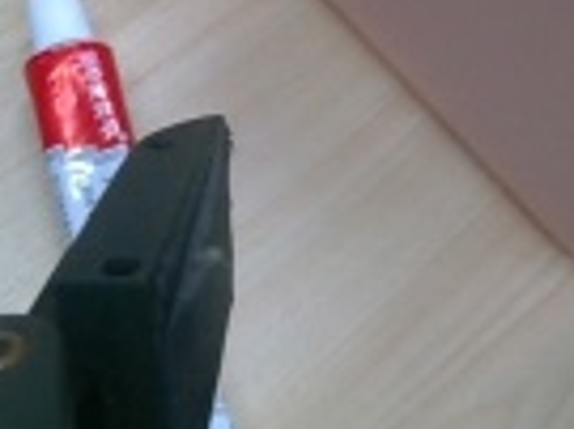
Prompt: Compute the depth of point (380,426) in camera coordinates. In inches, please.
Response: That's 8.6 inches.

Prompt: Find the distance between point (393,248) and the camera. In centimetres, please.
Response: Somewhere near 23.5 centimetres.

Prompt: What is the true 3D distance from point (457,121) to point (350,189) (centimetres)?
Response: Close to 3.4 centimetres.

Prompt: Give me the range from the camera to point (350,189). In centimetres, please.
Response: Point (350,189) sits about 23.8 centimetres away.

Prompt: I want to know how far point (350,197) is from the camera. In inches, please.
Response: Depth: 9.3 inches.

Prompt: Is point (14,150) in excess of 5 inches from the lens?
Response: Yes

